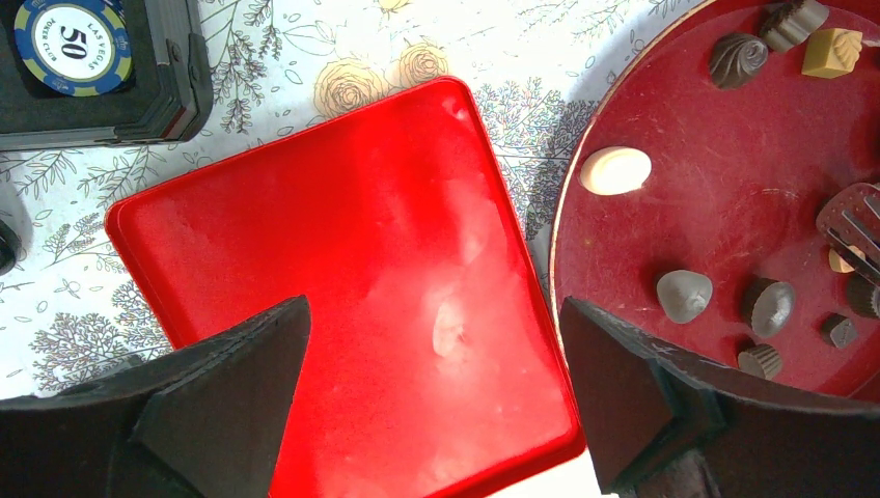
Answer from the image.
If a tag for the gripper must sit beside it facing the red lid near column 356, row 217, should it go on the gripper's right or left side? Left
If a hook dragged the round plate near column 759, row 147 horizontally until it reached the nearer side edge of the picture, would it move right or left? Right
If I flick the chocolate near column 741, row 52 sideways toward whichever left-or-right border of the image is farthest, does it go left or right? Left
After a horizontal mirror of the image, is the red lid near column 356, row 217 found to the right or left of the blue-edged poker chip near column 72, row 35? Left
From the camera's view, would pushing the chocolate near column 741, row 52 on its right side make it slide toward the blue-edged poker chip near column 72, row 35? Yes
